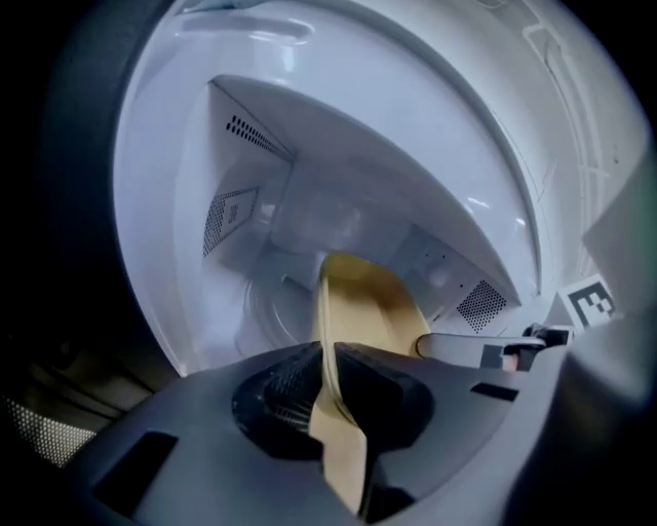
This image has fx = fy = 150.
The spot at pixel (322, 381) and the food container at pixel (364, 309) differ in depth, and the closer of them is the spot at pixel (322, 381).
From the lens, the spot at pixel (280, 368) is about 6.8 centimetres away.
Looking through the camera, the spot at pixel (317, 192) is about 28.0 centimetres away.
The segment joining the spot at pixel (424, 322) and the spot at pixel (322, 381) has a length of 12.3 centimetres.
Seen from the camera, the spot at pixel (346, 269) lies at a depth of 18.6 centimetres.
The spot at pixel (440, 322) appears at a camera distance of 20.5 centimetres.
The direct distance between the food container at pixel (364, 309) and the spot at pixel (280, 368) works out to 13.0 centimetres.
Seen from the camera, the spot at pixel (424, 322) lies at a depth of 14.8 centimetres.
